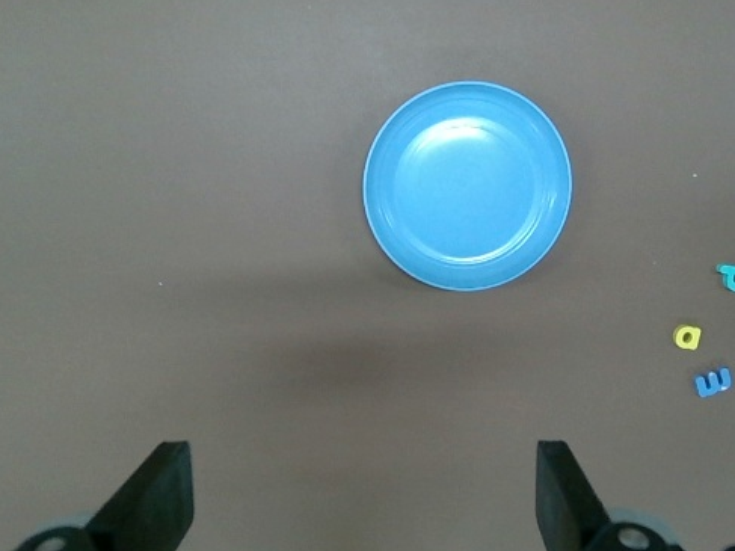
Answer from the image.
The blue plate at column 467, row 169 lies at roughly 0.564 metres from the camera.
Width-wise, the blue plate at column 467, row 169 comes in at 0.196 metres.
